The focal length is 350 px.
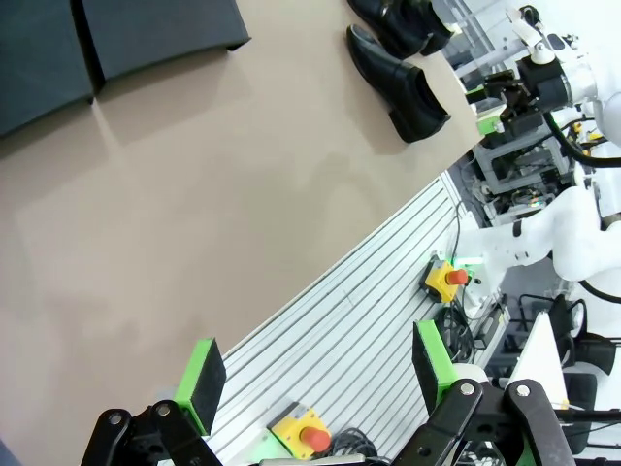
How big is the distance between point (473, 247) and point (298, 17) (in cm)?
68.7

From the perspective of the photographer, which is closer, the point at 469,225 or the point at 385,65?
the point at 385,65

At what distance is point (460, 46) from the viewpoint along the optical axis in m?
3.088

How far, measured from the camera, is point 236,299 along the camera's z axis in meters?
0.432

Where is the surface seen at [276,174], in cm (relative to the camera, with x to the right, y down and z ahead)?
(-5.1, -9.1, 49.5)

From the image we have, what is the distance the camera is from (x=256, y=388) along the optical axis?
0.564m

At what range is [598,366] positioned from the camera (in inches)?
71.73

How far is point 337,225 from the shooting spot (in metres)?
0.542

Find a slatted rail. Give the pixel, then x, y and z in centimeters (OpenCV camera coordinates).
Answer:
(369, 331), at (12.1, 19.6, 72.0)

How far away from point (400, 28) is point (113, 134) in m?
0.606

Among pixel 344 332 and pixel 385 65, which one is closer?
pixel 385 65

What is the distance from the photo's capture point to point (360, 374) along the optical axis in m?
0.689

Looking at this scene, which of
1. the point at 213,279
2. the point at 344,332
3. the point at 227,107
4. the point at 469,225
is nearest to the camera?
the point at 213,279

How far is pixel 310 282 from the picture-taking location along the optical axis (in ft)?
1.628

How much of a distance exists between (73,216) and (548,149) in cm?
293.6

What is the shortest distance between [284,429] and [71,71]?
0.594 m

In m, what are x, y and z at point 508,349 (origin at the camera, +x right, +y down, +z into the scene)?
(1.444, 0.815, 2.215)

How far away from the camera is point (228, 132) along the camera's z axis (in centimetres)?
46.3
